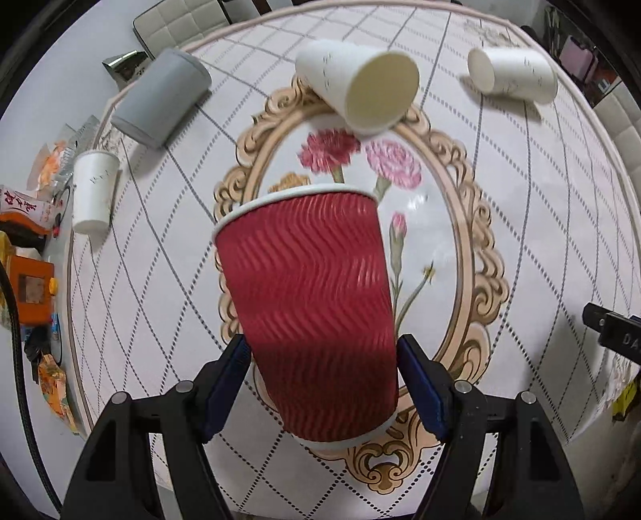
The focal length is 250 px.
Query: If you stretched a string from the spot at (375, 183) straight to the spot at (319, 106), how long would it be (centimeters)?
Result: 9.9 cm
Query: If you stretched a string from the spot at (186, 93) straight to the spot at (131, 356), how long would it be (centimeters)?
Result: 28.8 cm
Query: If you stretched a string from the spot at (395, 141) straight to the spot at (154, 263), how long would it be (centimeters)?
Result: 24.2 cm
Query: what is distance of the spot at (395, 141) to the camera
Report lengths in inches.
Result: 6.9 in
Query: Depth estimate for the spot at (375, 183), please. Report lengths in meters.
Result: 0.171 m
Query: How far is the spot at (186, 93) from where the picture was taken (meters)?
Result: 0.184 m
